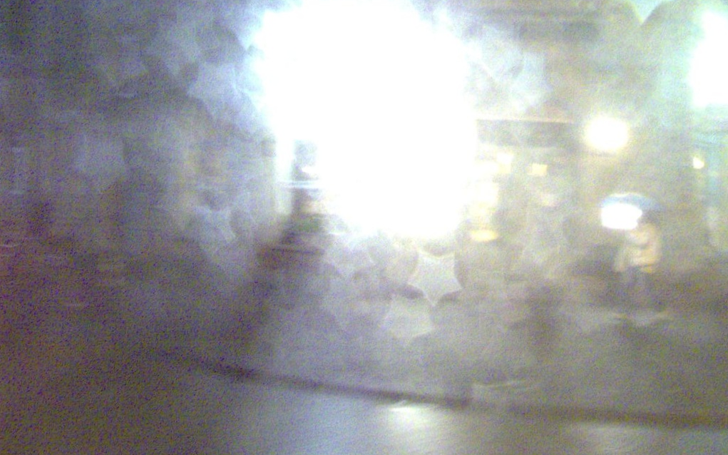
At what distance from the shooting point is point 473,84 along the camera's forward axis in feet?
38.2

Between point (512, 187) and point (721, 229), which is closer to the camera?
point (512, 187)

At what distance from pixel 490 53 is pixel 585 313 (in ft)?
14.1

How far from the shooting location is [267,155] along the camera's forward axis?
13.8 meters

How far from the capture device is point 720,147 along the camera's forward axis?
1397 centimetres

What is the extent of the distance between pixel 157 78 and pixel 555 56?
952 cm

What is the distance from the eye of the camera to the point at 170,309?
1011cm

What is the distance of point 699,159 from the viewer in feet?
40.3

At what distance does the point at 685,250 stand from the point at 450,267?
13.0ft

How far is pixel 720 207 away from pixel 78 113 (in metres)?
16.4

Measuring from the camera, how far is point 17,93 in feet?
71.6

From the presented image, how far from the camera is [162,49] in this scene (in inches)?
648

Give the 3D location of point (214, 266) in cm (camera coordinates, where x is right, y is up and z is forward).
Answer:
(-317, -79, 1496)

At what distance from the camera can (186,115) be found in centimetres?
1602

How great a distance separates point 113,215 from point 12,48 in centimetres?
733

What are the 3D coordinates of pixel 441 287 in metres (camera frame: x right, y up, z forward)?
(1.27, -0.94, 11.75)

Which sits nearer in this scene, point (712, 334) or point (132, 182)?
point (712, 334)

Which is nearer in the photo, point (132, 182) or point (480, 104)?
point (480, 104)

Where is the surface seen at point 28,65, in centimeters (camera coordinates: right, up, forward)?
(-1062, 495, 2197)

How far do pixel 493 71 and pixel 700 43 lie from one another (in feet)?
11.8

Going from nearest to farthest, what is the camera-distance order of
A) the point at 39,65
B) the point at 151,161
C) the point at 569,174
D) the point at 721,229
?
the point at 569,174, the point at 721,229, the point at 151,161, the point at 39,65

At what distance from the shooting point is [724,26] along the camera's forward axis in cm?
1290

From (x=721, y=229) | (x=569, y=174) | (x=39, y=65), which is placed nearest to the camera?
(x=569, y=174)
